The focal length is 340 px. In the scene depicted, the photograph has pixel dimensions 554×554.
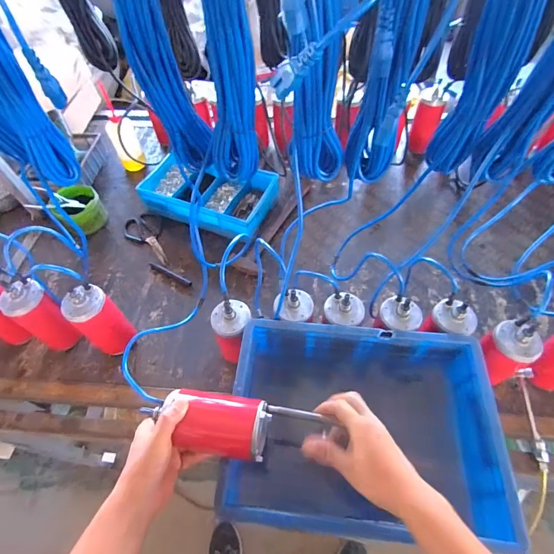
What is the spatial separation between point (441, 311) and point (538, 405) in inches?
11.36

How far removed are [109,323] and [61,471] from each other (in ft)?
3.491

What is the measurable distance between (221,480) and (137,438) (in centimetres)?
13.1

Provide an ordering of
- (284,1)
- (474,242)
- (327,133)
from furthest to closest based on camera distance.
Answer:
1. (474,242)
2. (327,133)
3. (284,1)

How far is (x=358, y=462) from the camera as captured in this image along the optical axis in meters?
0.412

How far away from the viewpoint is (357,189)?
971mm

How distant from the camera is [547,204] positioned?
35.56 inches

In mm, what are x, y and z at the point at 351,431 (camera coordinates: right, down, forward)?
(94, 195, 430)

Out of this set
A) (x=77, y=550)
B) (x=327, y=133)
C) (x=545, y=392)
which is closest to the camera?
(x=77, y=550)

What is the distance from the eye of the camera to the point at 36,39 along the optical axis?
71.51 inches

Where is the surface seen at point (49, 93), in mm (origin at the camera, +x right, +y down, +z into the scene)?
(-263, -212, 394)

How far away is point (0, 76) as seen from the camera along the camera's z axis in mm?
429

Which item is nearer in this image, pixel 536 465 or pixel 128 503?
pixel 128 503

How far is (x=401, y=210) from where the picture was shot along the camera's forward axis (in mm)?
896

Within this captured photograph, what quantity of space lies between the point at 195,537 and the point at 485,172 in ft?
4.268

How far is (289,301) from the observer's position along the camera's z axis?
2.036ft

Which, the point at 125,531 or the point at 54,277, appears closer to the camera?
the point at 125,531

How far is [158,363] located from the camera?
28.42 inches

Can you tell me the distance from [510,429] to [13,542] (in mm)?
1633

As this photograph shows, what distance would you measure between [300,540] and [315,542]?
4.7 centimetres

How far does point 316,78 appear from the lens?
40.1 cm

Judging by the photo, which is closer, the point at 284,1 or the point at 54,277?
the point at 284,1

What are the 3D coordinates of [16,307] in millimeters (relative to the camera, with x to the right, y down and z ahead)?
(-476, 55, 622)
